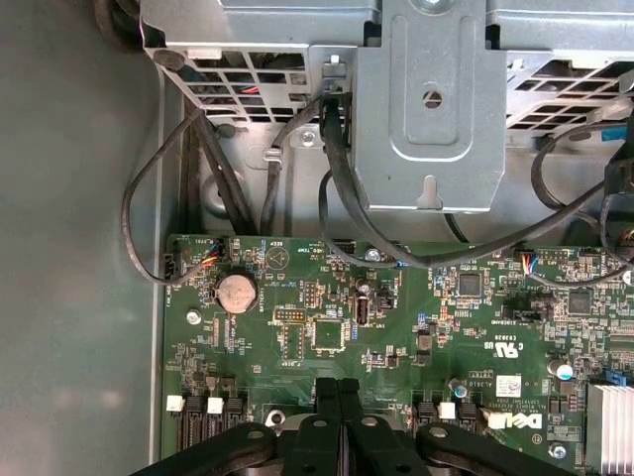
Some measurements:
What's the front-to-back distance from the grey drive cage at (431, 99) to the spot at (140, 234), relative to the camera (millimetres)?
The depth of the spot at (140, 234) minus the depth of the grey drive cage at (431, 99) comes out to 61 mm.

How far is it from the spot at (421, 57) over to the green motherboard at (397, 327) (millimetres)?
The vector from the spot at (421, 57) to the green motherboard at (397, 327) has a length of 133 mm.

How long would a straight line from the grey drive cage at (431, 99) to the spot at (140, 234) be (millimetres)?
From the grey drive cage at (431, 99) to the spot at (140, 234) it is 142 mm.

please estimate depth for the green motherboard at (397, 327)
[millimetres]
The camera is separated from the green motherboard at (397, 327) by 208 mm.

does the spot at (421, 57) exceed 200 mm in distance from the camera
(yes/no)
No

Determine whether the spot at (111, 174) is positioned at a distance of less than 400 mm from the camera. (yes/no)
Yes

